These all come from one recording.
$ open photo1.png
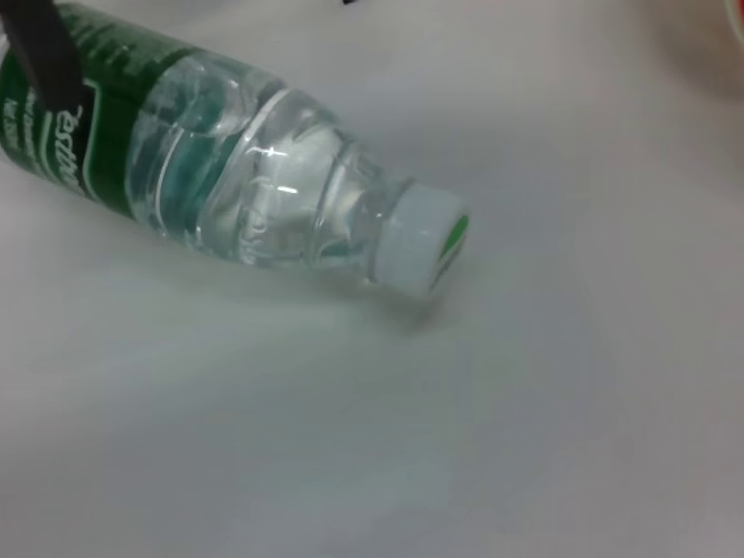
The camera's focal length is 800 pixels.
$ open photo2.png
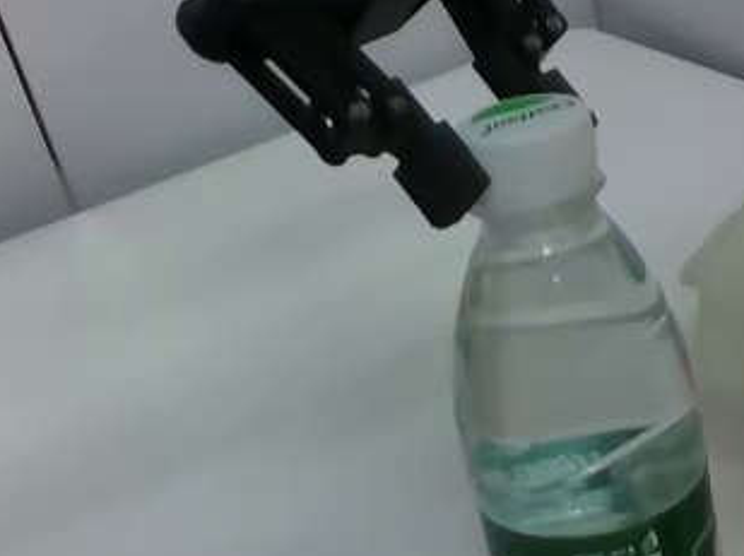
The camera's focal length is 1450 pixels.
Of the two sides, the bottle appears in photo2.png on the right.
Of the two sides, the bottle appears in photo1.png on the left.
